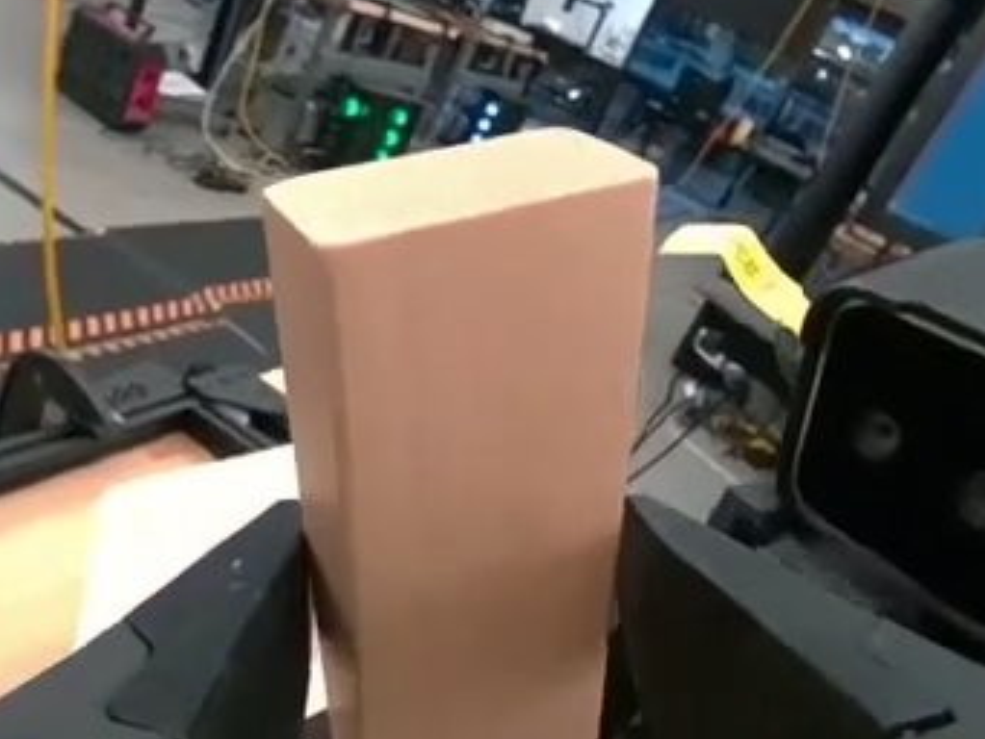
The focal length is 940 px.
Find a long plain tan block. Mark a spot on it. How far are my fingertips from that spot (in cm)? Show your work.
Where the fingertips would meet: pixel (458, 553), depth: about 11.0 cm
Long plain tan block: pixel (457, 471), depth: about 8.8 cm
Forward = object depth - fingertip depth = 8.8 - 11.0 = -2.2 cm
Right of the fingertips: about -0.2 cm
Down from the fingertips: about -1.1 cm
Total distance = sqrt(forward^2 + right^2 + down^2) = sqrt((-2.2)^2 + (-0.2)^2 + (-1.1)^2) = 2.5 cm
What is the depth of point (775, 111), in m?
4.990
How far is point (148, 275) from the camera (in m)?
2.685
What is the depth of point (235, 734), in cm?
7.1
